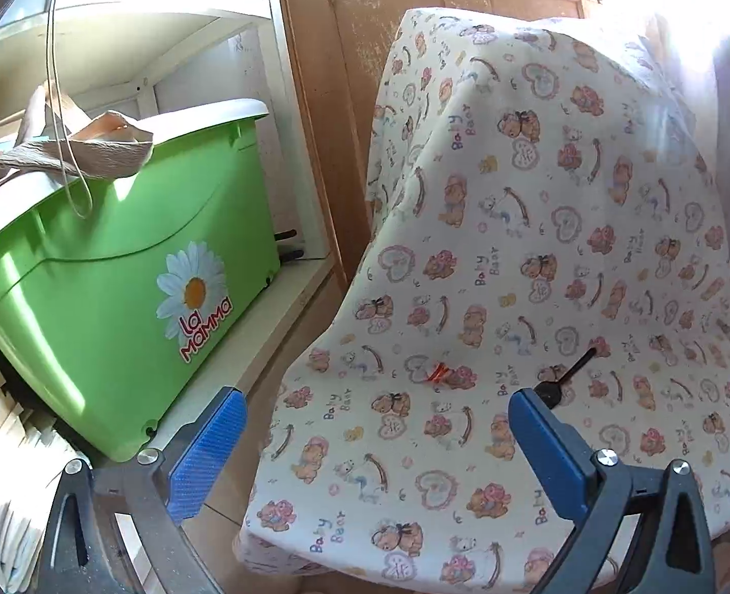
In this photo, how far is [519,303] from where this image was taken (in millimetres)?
284

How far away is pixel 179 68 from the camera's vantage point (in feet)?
1.25

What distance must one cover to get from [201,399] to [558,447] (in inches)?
13.06

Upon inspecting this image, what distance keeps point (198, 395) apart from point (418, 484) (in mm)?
246

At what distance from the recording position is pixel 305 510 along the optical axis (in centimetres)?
20.4

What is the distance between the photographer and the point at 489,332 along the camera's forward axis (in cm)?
30.6

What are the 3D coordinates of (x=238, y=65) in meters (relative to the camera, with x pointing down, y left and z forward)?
(-0.378, 0.212, 0.380)

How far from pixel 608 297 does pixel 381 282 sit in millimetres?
242

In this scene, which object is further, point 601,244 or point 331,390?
point 331,390

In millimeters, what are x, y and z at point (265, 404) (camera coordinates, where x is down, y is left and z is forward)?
(131, 123, 356)

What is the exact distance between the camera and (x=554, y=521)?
153 millimetres

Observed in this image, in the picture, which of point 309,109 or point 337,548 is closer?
point 337,548

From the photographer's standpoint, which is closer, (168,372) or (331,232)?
(168,372)

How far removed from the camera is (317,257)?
0.52 m

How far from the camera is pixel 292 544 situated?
0.18m

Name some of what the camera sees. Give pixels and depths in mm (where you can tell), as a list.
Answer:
- small orange-red scrap (439, 372): 304 mm
- white shelf (256, 346): 356 mm
- green tub (119, 275): 207 mm
- crumpled cloth bag (88, 153)

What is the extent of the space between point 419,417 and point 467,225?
0.587 feet

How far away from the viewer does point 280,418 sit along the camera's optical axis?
28.9cm
